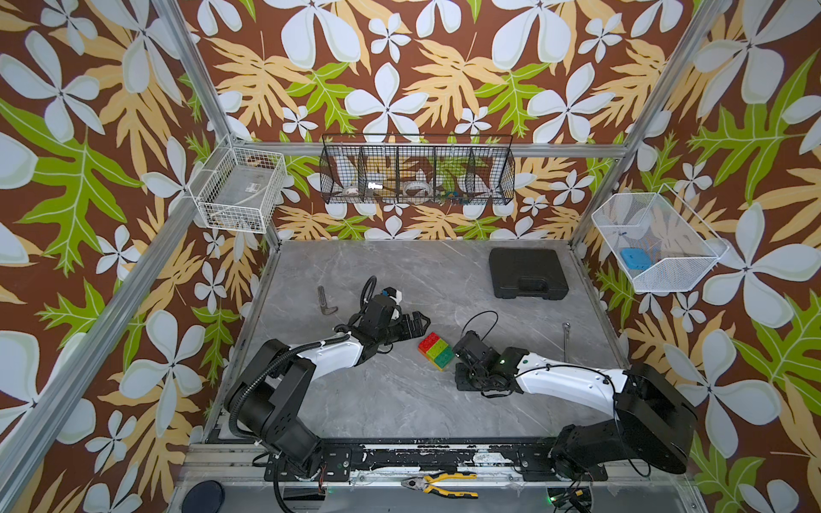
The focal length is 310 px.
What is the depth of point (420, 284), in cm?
110.8
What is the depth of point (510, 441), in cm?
80.9
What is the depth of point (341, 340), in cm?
63.6
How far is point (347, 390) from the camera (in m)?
0.88
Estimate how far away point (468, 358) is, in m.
0.69
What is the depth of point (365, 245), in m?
1.23
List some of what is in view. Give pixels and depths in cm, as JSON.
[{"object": "grey metal tool", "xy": [326, 310], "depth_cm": 102.6}, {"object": "black mounting rail", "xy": [515, 458], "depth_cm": 77.0}, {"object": "blue object in basket", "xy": [636, 258], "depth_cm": 81.8}, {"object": "black plastic tool case", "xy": [543, 275], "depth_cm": 104.8}]
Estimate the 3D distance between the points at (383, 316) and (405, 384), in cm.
26.9
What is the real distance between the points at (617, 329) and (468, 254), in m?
0.55
